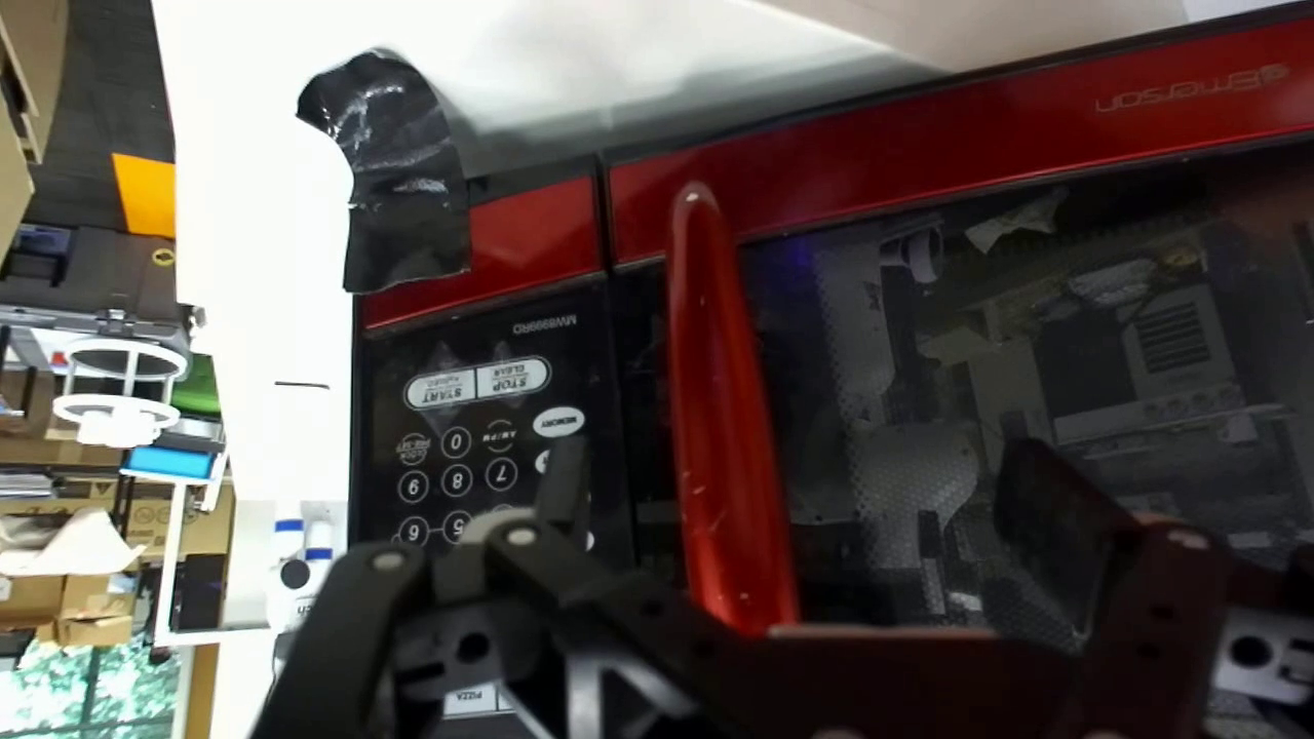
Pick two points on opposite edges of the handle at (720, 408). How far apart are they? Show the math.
Real size ≈ 2.7 cm
Opposite edges: (671, 415), (767, 403)
Size in pixels = √((767 − 671)² + (415 − 403)²) = 97 px
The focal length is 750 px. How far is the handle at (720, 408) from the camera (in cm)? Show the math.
Depth = focal length × real size ÷ size in pixels = 750 × 2.7 ÷ 97 = 20.9 cm
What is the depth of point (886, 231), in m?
0.24
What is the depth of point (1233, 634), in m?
0.11
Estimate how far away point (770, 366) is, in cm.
24.1
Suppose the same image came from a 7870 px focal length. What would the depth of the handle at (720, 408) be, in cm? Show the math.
Depth = focal length × real size ÷ size in pixels = 7870 × 2.7 ÷ 97 = 219.1 cm
